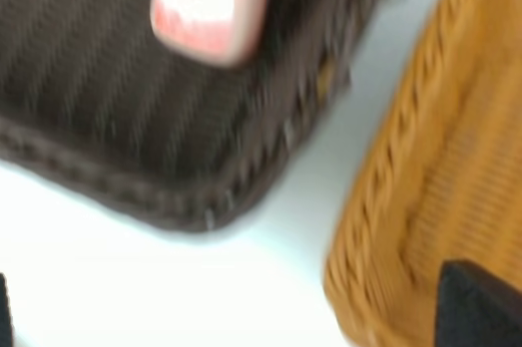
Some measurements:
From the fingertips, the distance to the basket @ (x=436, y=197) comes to 19.9 cm.
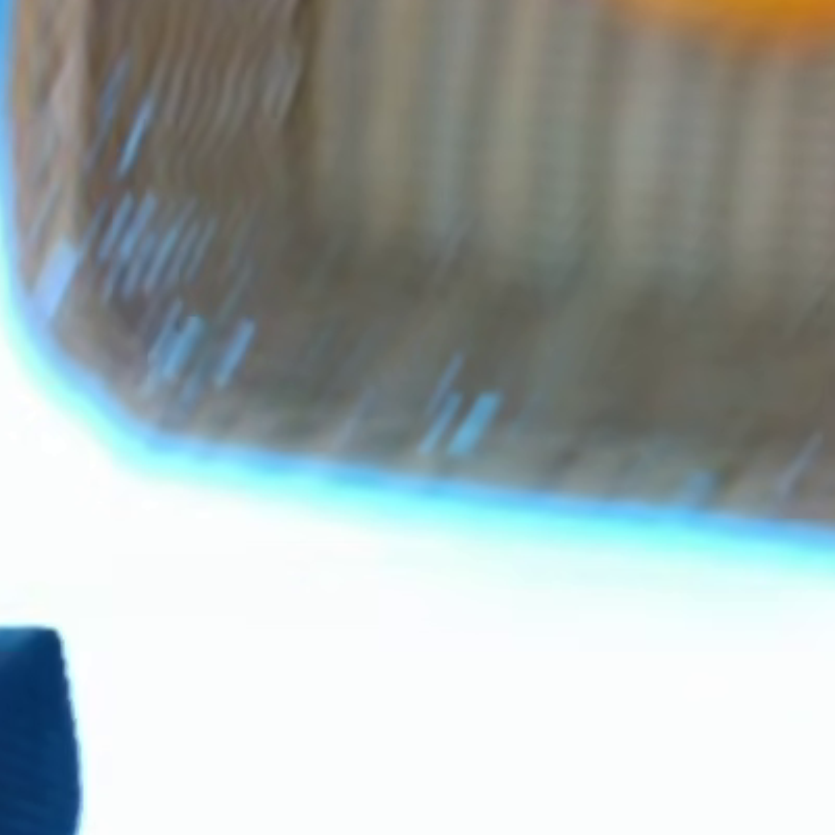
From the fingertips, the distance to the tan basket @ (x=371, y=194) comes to 15.7 cm.
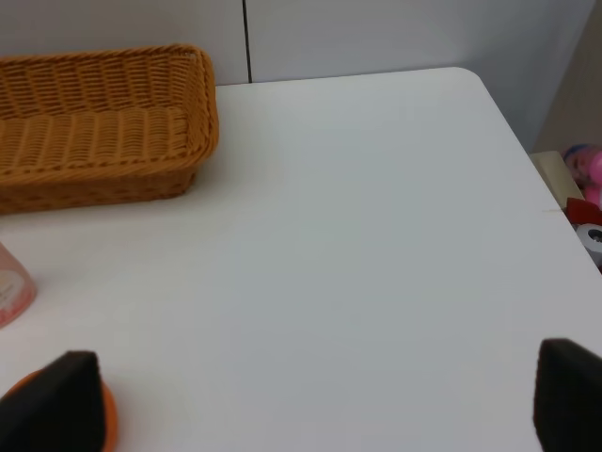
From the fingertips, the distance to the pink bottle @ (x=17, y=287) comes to 39.1 cm.
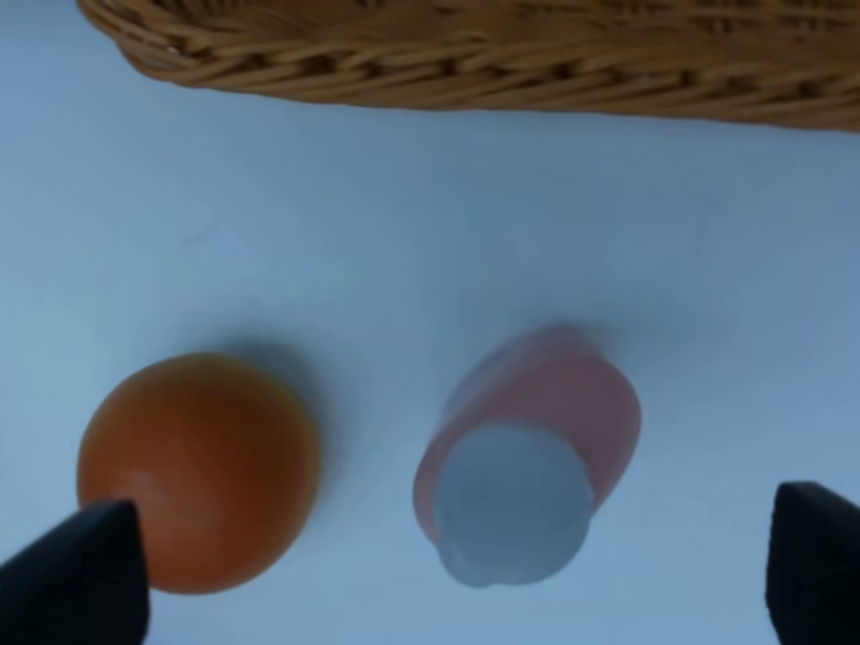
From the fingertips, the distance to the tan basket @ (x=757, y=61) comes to 13.6 cm.
